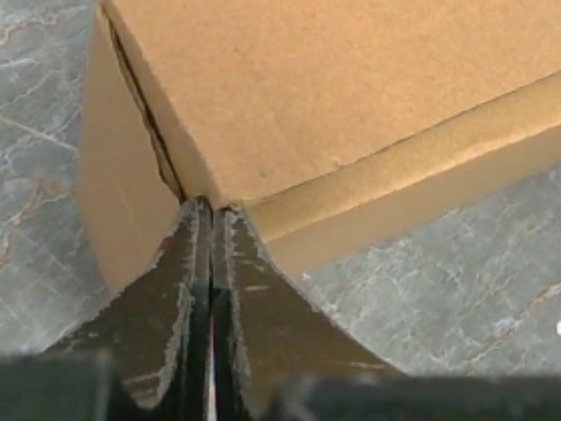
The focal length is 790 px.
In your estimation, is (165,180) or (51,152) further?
(51,152)

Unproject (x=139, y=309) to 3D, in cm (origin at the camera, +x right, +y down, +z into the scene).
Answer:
(-1.7, 1.2, 9.5)

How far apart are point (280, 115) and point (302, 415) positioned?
0.126 meters

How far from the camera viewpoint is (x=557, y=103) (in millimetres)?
184

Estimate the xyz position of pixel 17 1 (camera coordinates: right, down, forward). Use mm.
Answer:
(-118, -93, 339)

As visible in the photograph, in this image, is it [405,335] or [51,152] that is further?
[405,335]

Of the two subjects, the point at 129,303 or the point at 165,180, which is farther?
the point at 165,180

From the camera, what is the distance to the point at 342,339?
8.8 cm

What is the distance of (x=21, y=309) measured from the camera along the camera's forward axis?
311mm

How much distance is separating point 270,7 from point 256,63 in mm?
15

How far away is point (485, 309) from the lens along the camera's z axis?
0.363 meters

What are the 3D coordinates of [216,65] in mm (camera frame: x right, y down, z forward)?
(-13, -30, 159)

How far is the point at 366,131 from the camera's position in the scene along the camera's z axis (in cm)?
16.0

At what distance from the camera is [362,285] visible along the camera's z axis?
350 millimetres

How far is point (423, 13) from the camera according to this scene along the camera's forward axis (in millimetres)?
173

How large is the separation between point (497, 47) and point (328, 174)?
0.051 metres

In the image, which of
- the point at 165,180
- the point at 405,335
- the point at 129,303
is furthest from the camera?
the point at 405,335

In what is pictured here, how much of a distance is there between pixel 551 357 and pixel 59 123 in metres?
0.239

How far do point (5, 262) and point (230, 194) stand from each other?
194mm

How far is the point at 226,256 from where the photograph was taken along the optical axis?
0.378 feet

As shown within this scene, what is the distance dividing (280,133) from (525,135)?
62mm

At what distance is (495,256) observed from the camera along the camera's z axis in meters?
0.371

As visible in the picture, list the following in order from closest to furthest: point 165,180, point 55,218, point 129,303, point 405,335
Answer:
point 129,303 → point 165,180 → point 55,218 → point 405,335
